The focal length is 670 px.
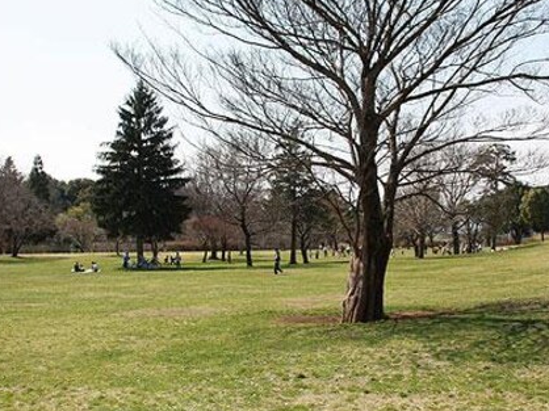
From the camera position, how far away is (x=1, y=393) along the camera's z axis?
8.47 m

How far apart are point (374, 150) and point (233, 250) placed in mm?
61788

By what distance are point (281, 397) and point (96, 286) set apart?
20.5 meters

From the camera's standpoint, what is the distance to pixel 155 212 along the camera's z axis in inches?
1768

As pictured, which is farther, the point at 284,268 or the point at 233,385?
the point at 284,268

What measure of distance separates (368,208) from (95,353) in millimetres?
5977

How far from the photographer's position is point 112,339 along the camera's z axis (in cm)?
1270

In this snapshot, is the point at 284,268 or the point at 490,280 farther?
the point at 284,268

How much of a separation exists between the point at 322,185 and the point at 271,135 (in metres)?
1.41

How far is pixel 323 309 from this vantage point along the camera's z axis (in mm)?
17041

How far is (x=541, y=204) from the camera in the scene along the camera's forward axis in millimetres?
72255

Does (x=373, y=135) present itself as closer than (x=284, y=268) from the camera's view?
Yes

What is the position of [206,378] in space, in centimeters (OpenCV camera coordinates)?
(-92, 237, 909)

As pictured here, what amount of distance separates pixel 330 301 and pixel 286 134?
7508mm

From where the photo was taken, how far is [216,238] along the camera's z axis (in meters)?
55.4

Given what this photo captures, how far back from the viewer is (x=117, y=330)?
1393 cm

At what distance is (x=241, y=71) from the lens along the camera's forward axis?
43.5ft

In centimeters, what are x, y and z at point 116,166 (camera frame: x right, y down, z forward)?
(-1077, -268, 4534)

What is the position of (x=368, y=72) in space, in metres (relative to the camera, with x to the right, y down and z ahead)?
(1.84, -2.60, 13.23)

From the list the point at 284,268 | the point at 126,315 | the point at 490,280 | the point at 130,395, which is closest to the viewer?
the point at 130,395

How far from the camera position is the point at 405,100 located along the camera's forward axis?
13.4 m

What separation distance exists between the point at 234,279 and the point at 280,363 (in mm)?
21267

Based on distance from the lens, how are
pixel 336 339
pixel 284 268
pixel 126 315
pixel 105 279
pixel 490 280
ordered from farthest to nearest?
pixel 284 268 → pixel 105 279 → pixel 490 280 → pixel 126 315 → pixel 336 339
